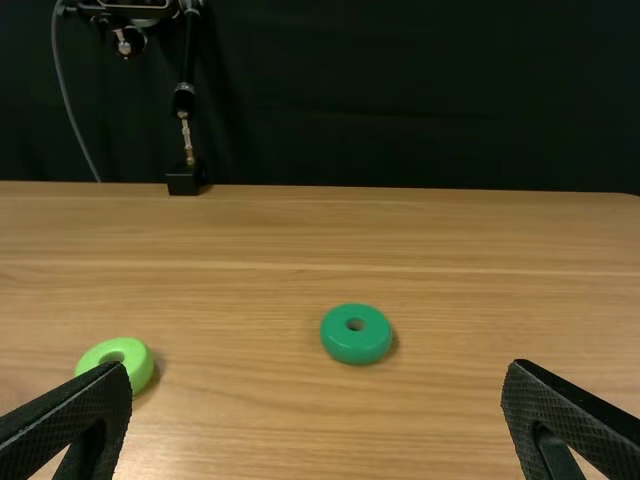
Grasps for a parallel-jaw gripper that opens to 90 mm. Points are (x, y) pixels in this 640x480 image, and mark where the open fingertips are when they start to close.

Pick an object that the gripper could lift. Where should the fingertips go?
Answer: [[308, 335], [403, 344]]

